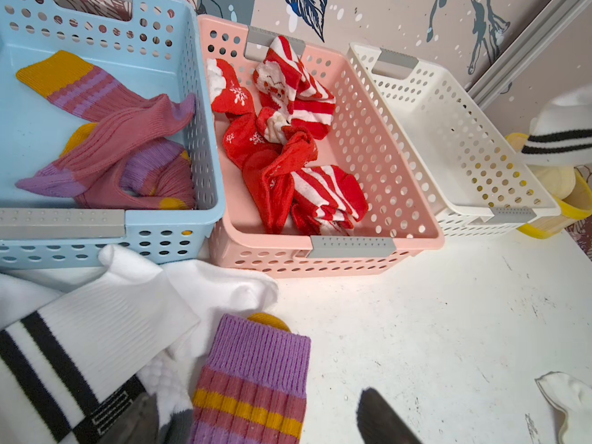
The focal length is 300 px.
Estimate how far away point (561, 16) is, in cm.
56.8
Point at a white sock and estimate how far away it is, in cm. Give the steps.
Pixel: (33, 379)
Edges: (39, 309), (104, 400)
Apparent size = √((104 - 39)² + (400 - 309)²) = 112 px
Real size ≈ 6.9 cm
Depth = focal length × real size / apparent size = 300 × 6.9 / 112 = 18.5 cm
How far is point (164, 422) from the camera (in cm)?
18.5
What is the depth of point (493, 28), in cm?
62.1
